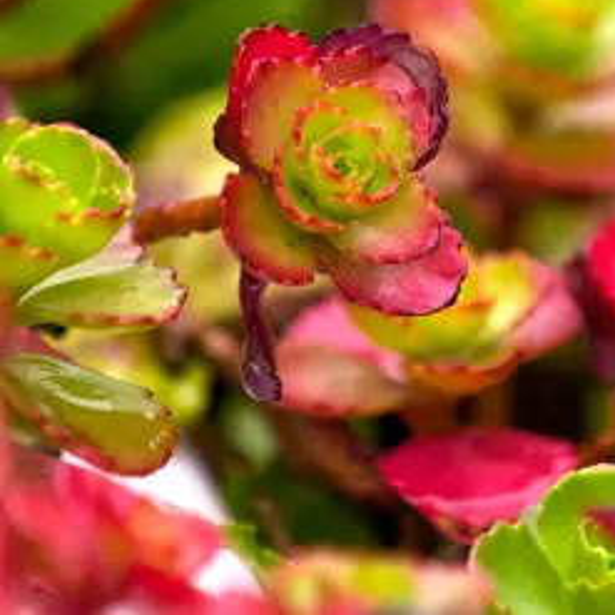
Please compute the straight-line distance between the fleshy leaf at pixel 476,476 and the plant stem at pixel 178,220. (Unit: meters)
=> Approximately 0.032 m.
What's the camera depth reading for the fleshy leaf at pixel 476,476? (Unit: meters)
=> 0.234 m.
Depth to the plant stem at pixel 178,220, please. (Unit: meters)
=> 0.225 m from the camera.
